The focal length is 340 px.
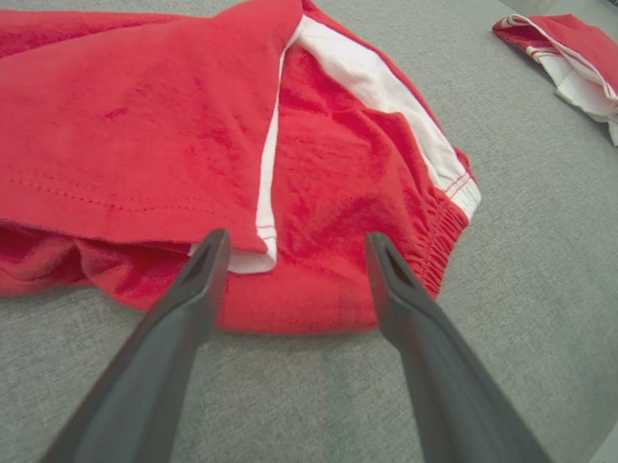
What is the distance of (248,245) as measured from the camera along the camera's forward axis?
4.55 inches

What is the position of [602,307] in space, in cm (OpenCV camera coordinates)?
(18.2, 4.7, 21.3)

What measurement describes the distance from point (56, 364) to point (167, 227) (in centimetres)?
6.1

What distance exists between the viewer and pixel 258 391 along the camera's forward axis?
0.405ft

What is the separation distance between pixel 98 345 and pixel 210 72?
0.110m

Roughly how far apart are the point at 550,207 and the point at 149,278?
0.252m

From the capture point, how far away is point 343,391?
0.134 m

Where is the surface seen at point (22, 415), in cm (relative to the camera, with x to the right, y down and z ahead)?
(-9.0, 5.9, 9.8)

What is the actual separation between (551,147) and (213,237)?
0.289 m

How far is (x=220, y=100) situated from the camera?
0.129m

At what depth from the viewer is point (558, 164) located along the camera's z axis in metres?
0.262

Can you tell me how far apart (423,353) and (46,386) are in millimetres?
117

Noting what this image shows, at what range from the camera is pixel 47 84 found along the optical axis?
4.19 inches

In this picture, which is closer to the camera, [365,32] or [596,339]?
[596,339]

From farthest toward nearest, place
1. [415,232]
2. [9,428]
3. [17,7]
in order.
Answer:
[17,7], [415,232], [9,428]

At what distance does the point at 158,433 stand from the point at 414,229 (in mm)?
118

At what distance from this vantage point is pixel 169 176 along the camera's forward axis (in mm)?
114

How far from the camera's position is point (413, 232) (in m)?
0.143

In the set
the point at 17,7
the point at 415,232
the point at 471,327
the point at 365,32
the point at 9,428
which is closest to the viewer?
the point at 9,428

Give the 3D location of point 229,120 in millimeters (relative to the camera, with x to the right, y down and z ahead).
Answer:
(-31, -44, 129)

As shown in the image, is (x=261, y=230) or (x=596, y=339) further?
(x=596, y=339)

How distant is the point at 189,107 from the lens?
125mm
